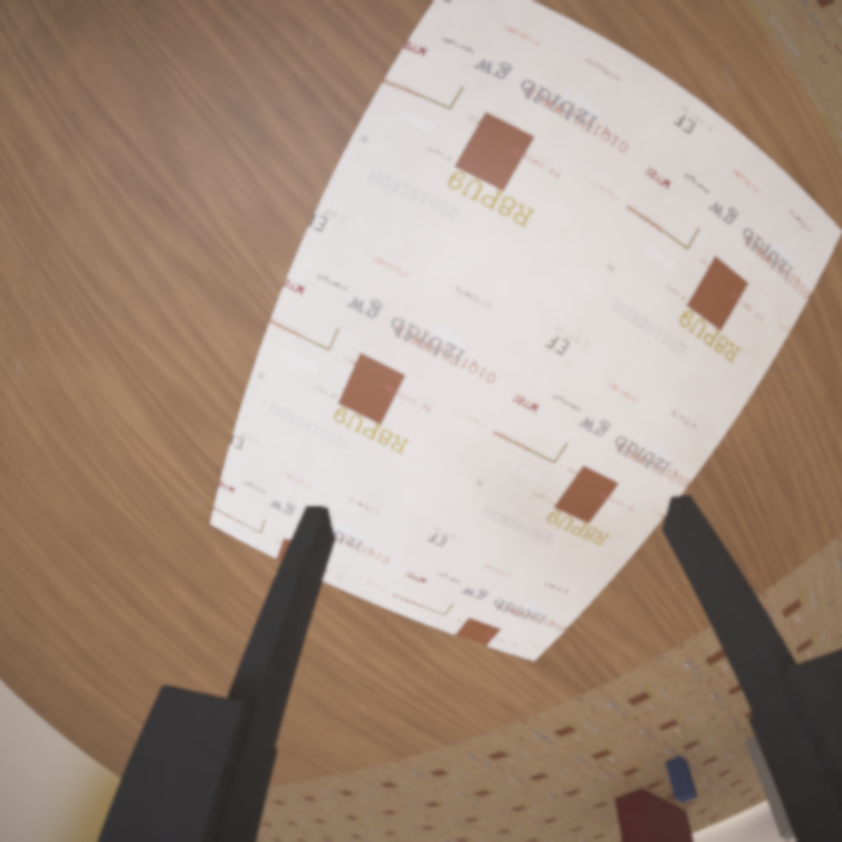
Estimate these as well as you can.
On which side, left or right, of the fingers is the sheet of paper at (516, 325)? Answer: right
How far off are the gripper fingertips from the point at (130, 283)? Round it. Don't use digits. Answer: twenty-one centimetres
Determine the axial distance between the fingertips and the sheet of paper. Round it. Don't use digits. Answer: nine centimetres
